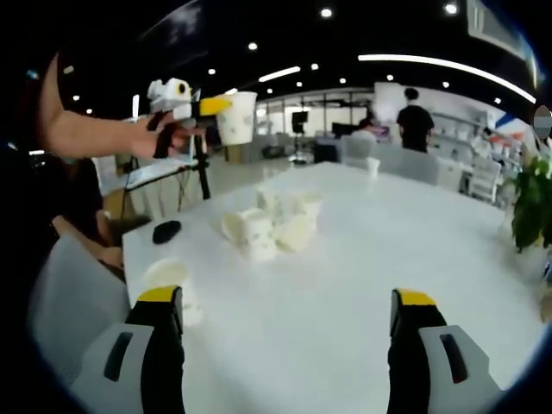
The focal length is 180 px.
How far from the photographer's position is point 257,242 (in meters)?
0.322

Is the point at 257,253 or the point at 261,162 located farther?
the point at 261,162

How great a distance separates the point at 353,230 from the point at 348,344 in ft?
0.923

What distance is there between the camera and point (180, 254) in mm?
344

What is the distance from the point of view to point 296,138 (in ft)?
17.372

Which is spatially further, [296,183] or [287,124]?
[287,124]

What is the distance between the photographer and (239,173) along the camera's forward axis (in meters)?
4.239

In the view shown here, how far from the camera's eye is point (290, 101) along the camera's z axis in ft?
16.725

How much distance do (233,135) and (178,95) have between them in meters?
0.151

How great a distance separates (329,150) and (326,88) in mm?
2357

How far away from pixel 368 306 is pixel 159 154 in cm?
44.1

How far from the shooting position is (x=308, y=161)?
4679 mm

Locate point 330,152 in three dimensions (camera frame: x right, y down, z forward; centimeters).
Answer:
(110.5, -137.8, 412.1)

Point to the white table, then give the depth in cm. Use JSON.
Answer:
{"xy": [361, 285], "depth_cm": 25.9}

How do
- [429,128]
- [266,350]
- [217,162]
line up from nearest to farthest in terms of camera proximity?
[266,350] < [429,128] < [217,162]

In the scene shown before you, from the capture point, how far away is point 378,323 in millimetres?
189

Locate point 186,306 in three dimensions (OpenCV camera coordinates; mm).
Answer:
(-125, 124, 184)

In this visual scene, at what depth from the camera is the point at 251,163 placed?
5186mm
